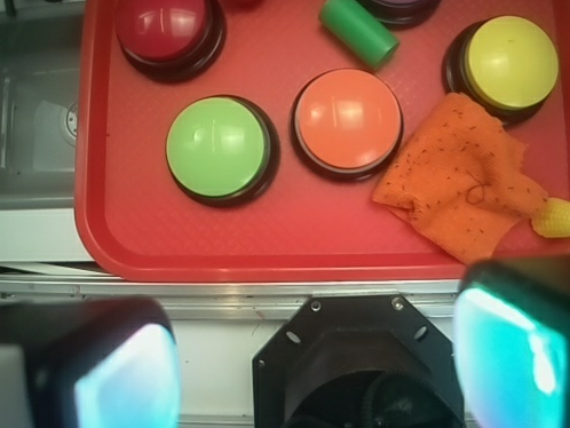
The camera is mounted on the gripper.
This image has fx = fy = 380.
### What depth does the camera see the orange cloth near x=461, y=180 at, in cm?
28.3 cm.

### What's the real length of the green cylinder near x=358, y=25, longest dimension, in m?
0.065 m.

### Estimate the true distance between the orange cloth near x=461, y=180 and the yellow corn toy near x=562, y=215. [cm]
8.2 cm.

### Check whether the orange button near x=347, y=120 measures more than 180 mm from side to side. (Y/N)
N.

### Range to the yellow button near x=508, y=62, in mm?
271 mm.

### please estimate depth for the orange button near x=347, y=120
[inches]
10.7 in.

